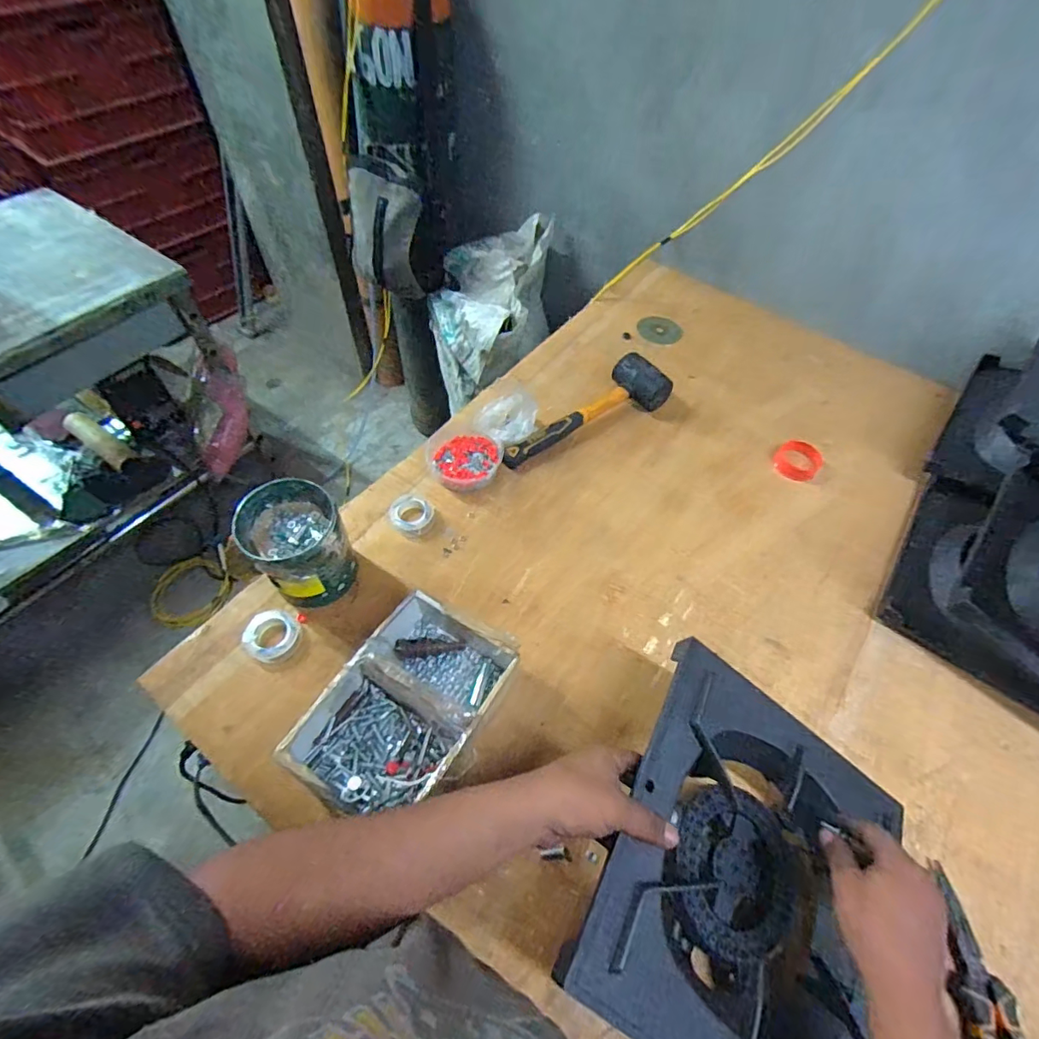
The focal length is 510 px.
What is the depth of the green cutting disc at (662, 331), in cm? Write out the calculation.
Endpoints: (636, 325), (682, 335)
True span: about 9.5 cm
Apparent span = sqrt((682 - 636)^2 + (335 - 325)^2) = 47 px
Distance = focal length * true span / apparent span = 510 * 9.5 / 47 = 103.1 cm
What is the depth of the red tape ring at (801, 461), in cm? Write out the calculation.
Endpoints: (771, 461), (824, 461)
True span: about 8.5 cm
Apparent span = 824 - 771 = 53 px
Distance = focal length * true span / apparent span = 510 * 8.5 / 53 = 81.8 cm
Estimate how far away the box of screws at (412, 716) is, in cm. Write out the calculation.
Endpoints: (479, 630), (329, 810)
True span: about 25.2 cm
Apparent span = sqrt((479 - 329)^2 + (810 - 630)^2) = 234 px
Distance = focal length * true span / apparent span = 510 * 25.2 / 234 = 54.9 cm
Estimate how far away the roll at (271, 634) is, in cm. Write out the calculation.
Endpoints: (240, 638), (301, 638)
True span: about 7.4 cm
Apparent span = 301 - 240 = 61 px
Distance = focal length * true span / apparent span = 510 * 7.4 / 61 = 61.9 cm
